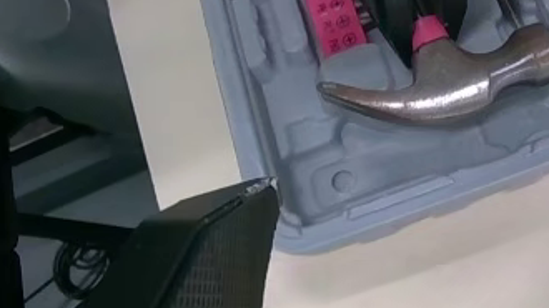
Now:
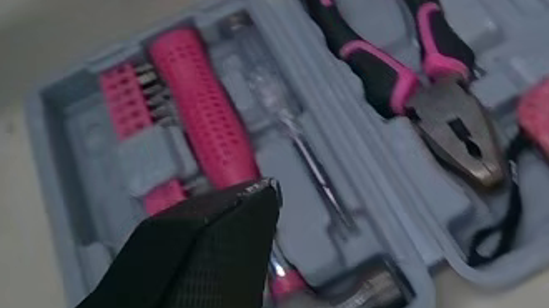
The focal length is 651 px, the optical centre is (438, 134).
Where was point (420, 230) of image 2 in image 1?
out of view
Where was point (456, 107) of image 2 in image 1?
out of view
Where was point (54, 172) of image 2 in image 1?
out of view
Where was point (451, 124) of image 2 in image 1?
out of view
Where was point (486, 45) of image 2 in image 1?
out of view
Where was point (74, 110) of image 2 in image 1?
out of view
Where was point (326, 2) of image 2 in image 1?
out of view
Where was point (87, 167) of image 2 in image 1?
out of view
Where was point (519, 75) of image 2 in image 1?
out of view
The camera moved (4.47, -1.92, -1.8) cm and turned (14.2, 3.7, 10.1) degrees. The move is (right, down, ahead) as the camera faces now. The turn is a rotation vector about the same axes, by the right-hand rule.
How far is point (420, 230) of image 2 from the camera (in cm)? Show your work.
In image 1: out of view, so can't triangulate
Depth by eye ≈ 23.3 cm
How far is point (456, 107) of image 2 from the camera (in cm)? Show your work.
In image 1: out of view, so can't triangulate
Depth by eye ≈ 25.9 cm
